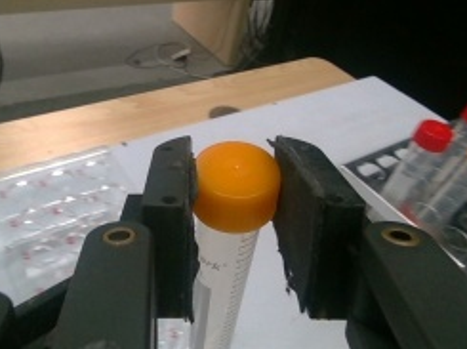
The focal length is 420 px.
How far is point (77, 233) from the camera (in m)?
0.234
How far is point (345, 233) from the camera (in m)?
0.075
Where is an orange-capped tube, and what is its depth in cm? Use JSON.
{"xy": [237, 168], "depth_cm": 9.9}
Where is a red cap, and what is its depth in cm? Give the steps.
Location: (433, 134)
Edges: (426, 149), (440, 122)
Apparent size = sqrt((440 - 426)**2 + (149 - 122)**2) = 30 px
Real size ~ 1.8 cm
Depth = focal length * real size / apparent size = 420 * 1.8 / 30 = 25.2 cm
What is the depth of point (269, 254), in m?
0.332
